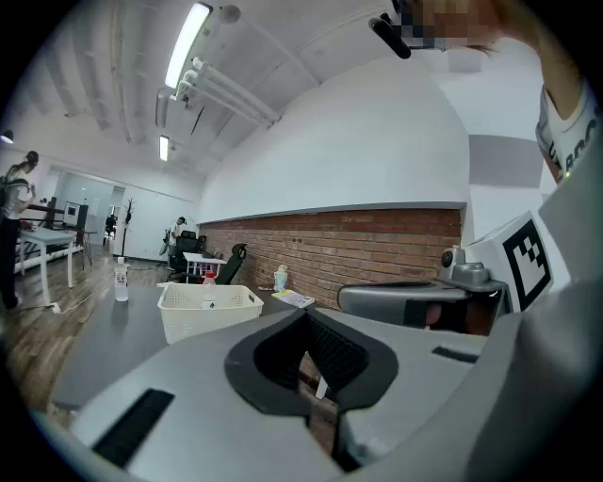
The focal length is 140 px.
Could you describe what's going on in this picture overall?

A wide, fisheye view looks past a grey gripper with black jaws towards a grey table holding a plastic basket and some bottles. Behind it is a large room with a white wall above exposed brick, a wood-look floor, office chairs and tables. A few people are in the room, including someone close by at the upper right.

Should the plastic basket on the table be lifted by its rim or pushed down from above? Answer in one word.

Lifted

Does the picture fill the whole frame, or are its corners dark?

The corners are dark, as the fisheye lens leaves a black border around the view.

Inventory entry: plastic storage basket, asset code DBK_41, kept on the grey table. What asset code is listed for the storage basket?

DBK_41

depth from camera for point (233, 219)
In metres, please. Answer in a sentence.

I'd say 2.01 m.

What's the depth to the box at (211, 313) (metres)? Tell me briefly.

Somewhere near 0.38 m.

